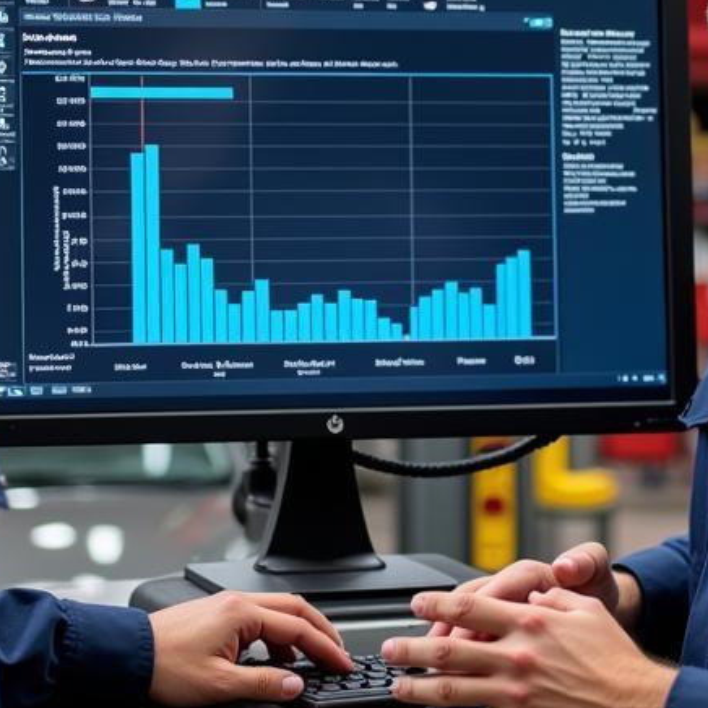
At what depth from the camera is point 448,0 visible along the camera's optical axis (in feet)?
6.27

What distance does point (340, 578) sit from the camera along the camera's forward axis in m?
1.93

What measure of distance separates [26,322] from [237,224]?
21cm

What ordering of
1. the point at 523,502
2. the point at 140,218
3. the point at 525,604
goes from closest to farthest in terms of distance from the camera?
the point at 525,604, the point at 140,218, the point at 523,502

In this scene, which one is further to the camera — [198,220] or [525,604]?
[198,220]

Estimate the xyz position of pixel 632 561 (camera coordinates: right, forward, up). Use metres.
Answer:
(0.27, 1.94, -0.20)

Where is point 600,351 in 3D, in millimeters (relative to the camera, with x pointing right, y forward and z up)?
(237, 1943, 3)

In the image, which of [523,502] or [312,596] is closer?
[312,596]

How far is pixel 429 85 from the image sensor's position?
191 centimetres

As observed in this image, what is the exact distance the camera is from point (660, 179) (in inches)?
76.5

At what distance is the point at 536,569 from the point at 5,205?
0.58 metres

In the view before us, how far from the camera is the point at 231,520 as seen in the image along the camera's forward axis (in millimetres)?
4481

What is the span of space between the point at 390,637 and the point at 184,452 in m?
3.07

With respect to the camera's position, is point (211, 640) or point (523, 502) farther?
point (523, 502)

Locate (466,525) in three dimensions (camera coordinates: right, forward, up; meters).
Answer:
(0.24, 4.38, -0.37)

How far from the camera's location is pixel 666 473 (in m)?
10.5

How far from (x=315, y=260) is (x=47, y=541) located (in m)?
2.59

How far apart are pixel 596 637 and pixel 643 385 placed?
0.44 m

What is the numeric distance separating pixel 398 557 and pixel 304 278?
1.08ft

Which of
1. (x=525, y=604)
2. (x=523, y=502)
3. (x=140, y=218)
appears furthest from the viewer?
(x=523, y=502)

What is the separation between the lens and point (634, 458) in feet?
32.9

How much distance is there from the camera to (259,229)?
1.88 metres

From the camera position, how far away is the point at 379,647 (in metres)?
1.81
